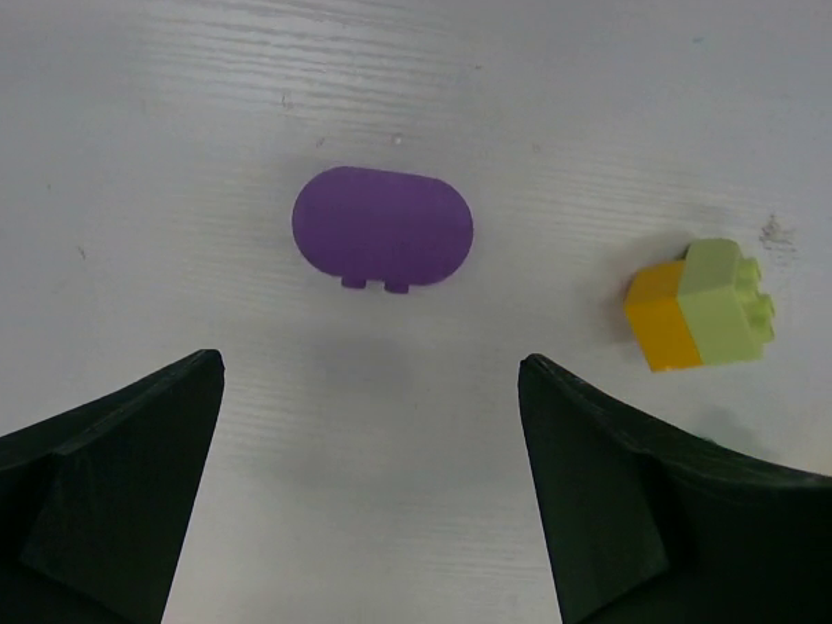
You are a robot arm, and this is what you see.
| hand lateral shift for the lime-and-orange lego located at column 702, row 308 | 11.6 cm right |
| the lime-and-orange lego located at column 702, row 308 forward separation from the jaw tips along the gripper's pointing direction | 3.6 cm |
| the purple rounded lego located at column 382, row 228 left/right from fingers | 0.4 cm right |
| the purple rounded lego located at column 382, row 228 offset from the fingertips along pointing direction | 5.3 cm |
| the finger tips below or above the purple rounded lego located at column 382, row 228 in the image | below |
